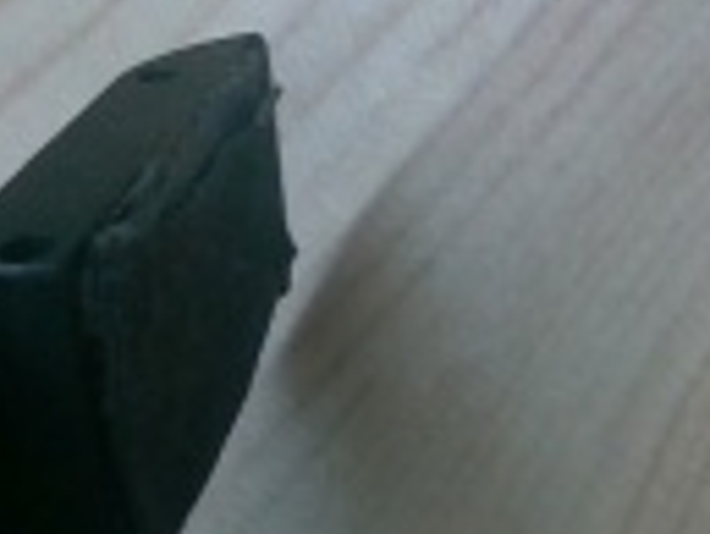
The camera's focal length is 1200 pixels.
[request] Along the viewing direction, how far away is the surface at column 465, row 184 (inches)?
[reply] 4 in
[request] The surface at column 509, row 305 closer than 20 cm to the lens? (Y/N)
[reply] Y
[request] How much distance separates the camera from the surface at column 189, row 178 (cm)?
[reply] 8 cm
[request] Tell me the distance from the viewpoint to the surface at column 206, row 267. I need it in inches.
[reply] 3 in
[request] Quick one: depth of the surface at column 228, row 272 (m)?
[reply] 0.09 m
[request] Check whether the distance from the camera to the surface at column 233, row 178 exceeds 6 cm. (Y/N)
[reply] Y
